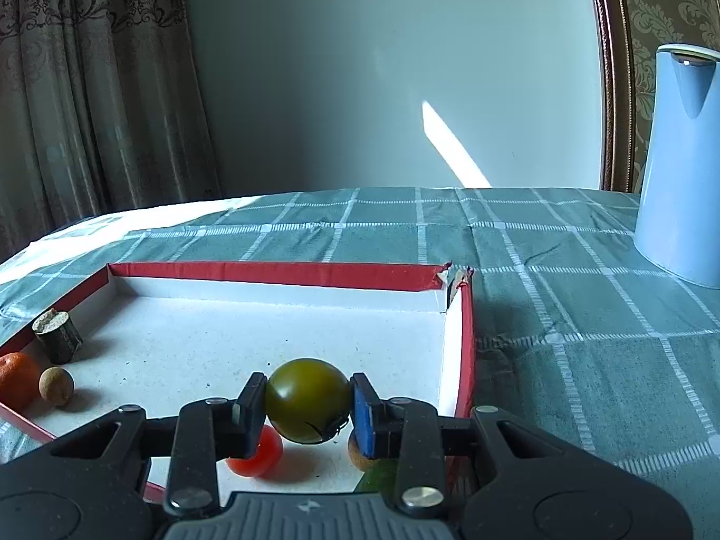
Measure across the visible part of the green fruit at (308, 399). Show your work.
Actual size ≈ 2.8 cm
Opposite edges: (308, 358), (308, 445)
Size in pixels = 445 − 358 = 87 px
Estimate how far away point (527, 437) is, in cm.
7.2
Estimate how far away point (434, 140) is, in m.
0.958
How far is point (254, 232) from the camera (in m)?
0.468
